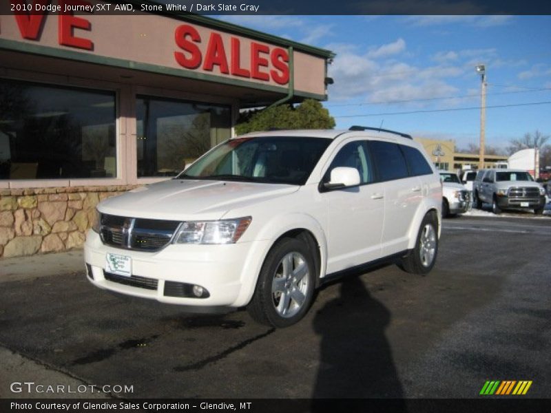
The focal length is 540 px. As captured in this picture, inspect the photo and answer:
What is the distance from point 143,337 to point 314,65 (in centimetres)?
879

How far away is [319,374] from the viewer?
12.7 feet

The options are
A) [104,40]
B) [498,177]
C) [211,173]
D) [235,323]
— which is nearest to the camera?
[235,323]

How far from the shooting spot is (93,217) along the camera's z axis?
9.23 meters

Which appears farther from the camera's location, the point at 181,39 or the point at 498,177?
the point at 498,177

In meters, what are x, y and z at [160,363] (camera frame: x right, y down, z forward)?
(-0.87, 1.18, 4.04)

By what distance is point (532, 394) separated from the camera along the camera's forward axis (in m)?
3.56

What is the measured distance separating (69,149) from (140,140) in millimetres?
1418

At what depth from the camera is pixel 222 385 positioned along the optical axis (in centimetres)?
367

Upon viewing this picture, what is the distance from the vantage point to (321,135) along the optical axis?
586cm

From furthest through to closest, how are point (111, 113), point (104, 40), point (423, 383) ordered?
point (111, 113), point (104, 40), point (423, 383)

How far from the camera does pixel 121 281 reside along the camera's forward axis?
4.58 metres

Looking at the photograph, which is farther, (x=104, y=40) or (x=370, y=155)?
(x=104, y=40)

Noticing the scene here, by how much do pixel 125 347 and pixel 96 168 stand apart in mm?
5979

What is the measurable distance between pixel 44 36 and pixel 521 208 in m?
17.7

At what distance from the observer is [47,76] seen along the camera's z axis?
883 cm

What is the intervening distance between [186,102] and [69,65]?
3.29 meters

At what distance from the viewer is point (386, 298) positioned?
6031 millimetres

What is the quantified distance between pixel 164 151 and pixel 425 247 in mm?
5880

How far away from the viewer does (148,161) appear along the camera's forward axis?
10562 millimetres

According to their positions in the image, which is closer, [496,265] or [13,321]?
[13,321]

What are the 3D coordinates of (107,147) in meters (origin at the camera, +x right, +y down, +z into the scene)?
(-3.07, -1.08, 9.88)

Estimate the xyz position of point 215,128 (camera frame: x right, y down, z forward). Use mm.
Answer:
(-1319, -1731, 11938)
